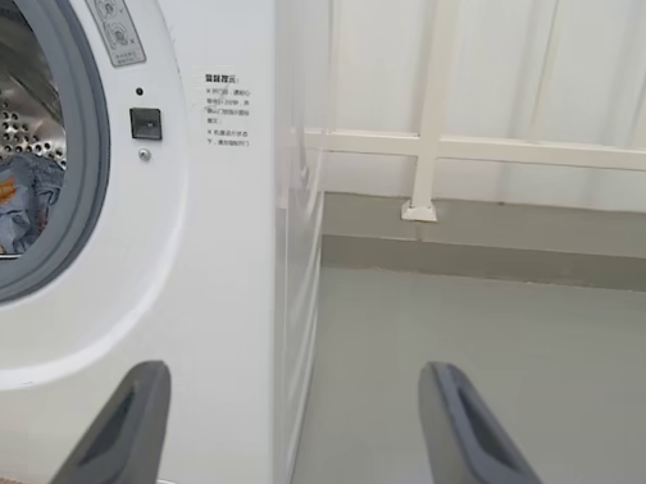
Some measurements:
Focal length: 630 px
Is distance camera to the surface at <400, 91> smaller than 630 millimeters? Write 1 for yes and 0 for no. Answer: 0
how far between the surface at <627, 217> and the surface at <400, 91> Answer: 540 millimeters.
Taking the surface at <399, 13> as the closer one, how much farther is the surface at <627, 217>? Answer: 197 millimeters.
